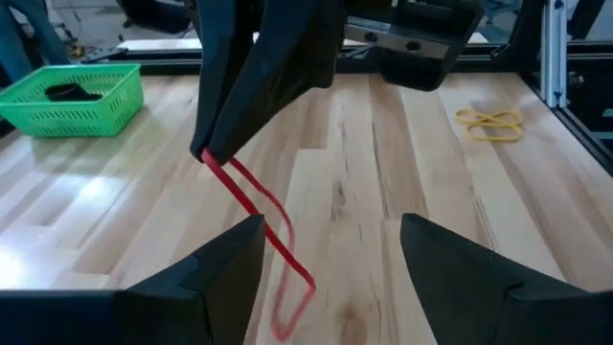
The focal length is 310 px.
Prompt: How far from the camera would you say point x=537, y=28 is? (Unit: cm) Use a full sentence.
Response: Point x=537, y=28 sits 43.2 centimeters from the camera.

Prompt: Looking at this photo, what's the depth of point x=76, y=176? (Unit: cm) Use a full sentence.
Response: The z-distance from the camera to point x=76, y=176 is 34.9 centimeters.

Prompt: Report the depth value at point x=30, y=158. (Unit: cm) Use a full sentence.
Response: The distance from the camera to point x=30, y=158 is 38.1 centimeters.

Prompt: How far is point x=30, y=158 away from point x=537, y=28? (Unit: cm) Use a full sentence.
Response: The straight-line distance between point x=30, y=158 and point x=537, y=28 is 69.5 centimeters.

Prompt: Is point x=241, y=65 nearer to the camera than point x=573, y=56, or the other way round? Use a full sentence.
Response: In the depth comparison of point x=573, y=56 and point x=241, y=65, the closer one is point x=241, y=65.

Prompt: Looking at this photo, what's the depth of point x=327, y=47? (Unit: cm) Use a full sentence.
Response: Measured from the camera, point x=327, y=47 is 14.1 centimeters away.

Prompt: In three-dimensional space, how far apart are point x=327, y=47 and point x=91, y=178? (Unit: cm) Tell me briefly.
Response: Straight-line distance, point x=327, y=47 to point x=91, y=178: 32.9 centimeters.

